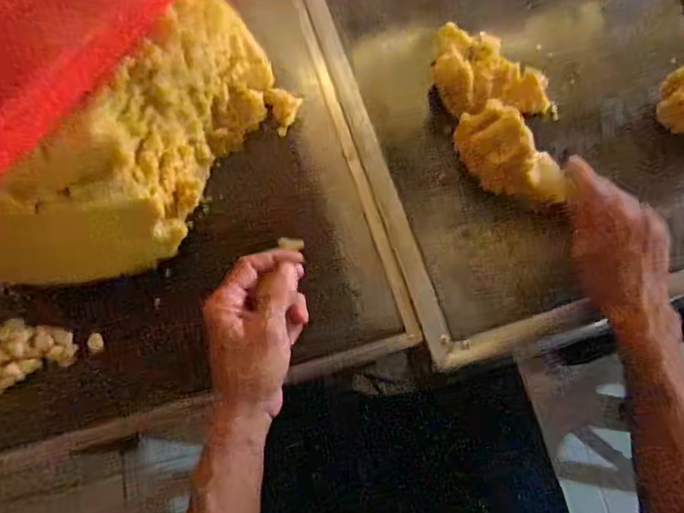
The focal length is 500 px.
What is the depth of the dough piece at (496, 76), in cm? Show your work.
Edge pixels: (432, 81), (548, 81)
Real size: about 12.3 cm
Size in pixels = 548 - 432 = 116 px
Distance from the camera = focal length * real size / size in pixels = 500 * 12.3 / 116 = 53.0 cm
